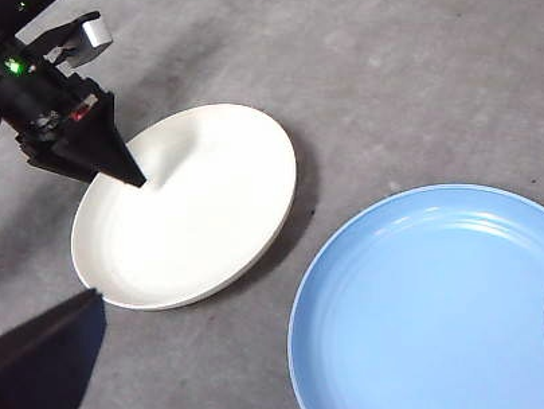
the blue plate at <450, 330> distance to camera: 38 centimeters.
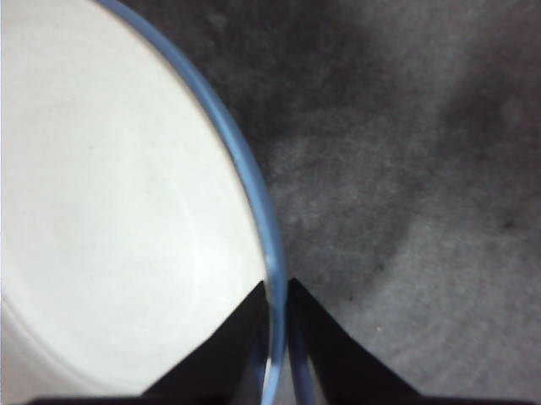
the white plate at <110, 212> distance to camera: 17 centimeters.
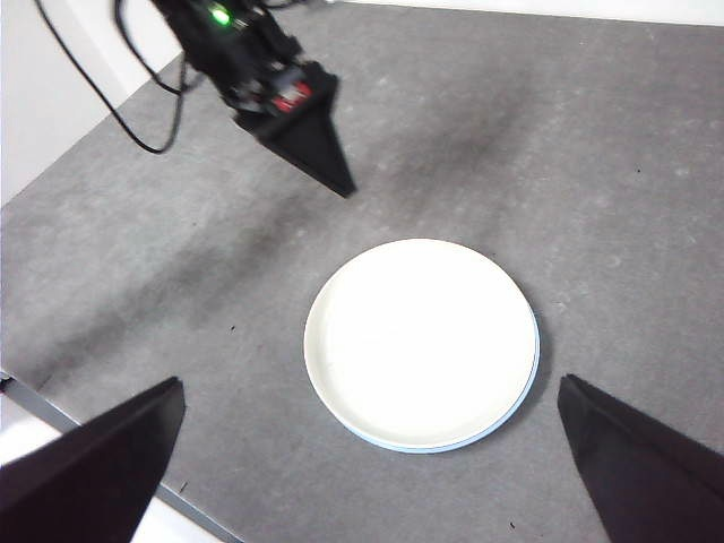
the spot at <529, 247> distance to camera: 52 centimeters.
